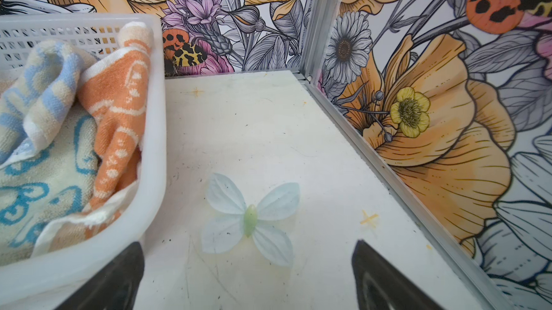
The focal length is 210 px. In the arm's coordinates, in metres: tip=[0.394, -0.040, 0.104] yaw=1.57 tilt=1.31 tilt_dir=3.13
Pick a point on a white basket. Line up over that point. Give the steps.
White basket: pixel (154, 129)
Going straight down, the gripper lands at: (240, 309)
Gap right in the picture ≈ -0.066 m
Gap up in the picture ≈ 0.080 m
Picture right, in the arm's axes = (cos(yaw), sin(yaw)) = (cos(1.57), sin(1.57)) = (0.001, 1.000)
Picture up, in the arm's axes = (-sin(yaw), cos(yaw)) = (-1.000, 0.001)
Move = gap right * picture right + gap up * picture up = -0.066 * (0.001, 1.000) + 0.080 * (-1.000, 0.001) = (-0.080, -0.066) m
Target = tip + move = (0.394, -0.040) + (-0.080, -0.066) = (0.314, -0.106) m
Length of the move = sqrt((-0.080)^2 + (-0.066)^2) = 0.104 m
Lined up already (within 0.02 m)? 0.104 >= 0.02, so no
